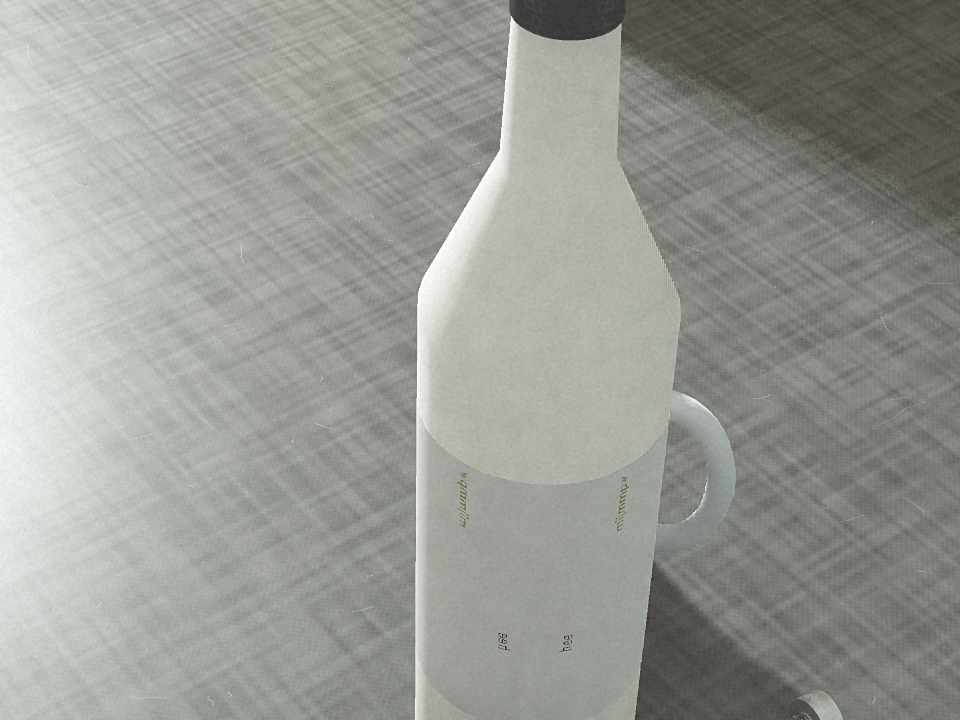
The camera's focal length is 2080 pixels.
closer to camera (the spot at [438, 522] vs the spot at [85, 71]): the spot at [438, 522]
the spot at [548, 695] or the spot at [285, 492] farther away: the spot at [285, 492]
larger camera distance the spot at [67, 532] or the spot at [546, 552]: the spot at [67, 532]
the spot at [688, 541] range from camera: 74 cm
